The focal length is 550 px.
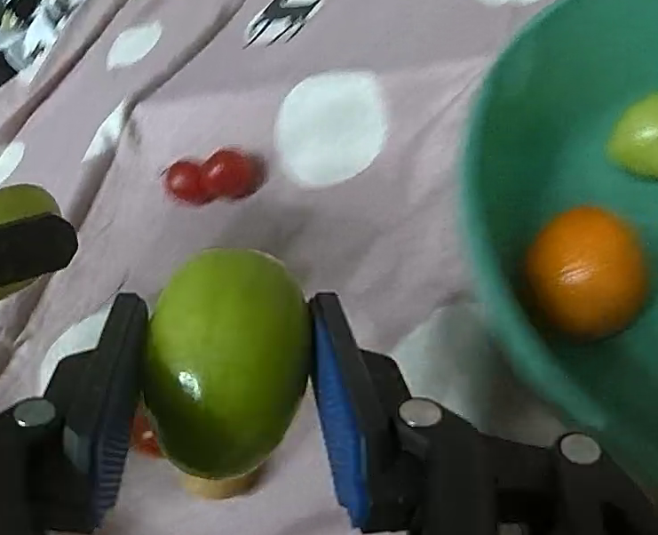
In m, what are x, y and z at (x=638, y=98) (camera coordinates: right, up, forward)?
(0.143, 0.067, 0.209)

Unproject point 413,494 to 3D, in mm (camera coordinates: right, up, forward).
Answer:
(14, -34, 76)

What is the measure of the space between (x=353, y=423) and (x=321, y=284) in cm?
17.2

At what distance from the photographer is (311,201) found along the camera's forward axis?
0.961ft

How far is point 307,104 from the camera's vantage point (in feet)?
0.99

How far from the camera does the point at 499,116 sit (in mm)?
180

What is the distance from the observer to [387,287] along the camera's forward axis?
23.2 cm

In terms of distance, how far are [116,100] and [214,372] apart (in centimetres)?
42.4

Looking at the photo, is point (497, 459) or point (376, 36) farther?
point (376, 36)

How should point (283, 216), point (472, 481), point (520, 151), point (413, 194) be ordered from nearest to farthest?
point (472, 481) → point (520, 151) → point (413, 194) → point (283, 216)

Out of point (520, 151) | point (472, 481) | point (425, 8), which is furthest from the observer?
point (425, 8)

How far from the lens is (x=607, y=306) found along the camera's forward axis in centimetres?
16.5

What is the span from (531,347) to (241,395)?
6.8 centimetres

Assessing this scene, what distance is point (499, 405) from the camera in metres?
0.17

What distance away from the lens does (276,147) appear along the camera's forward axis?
1.037ft

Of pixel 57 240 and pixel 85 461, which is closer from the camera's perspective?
pixel 85 461

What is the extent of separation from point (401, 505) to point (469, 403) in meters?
0.10

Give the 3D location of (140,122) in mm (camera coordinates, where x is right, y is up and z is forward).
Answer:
(-134, 103, 363)

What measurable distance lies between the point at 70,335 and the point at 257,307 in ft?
0.78

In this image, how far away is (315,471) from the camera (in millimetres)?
201

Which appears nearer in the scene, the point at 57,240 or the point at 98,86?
the point at 57,240

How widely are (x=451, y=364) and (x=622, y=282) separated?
0.209 feet

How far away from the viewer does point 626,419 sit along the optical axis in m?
0.16
